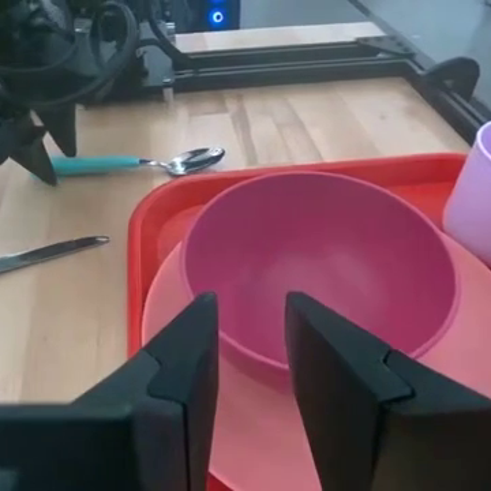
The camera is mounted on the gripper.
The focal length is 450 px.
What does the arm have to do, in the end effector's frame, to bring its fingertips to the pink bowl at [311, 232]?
right by 2.0 inches, down by 1.5 inches, forward by 6.9 inches

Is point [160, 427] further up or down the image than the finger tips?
down

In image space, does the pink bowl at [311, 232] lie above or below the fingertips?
above

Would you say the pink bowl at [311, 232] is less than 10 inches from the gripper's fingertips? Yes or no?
yes

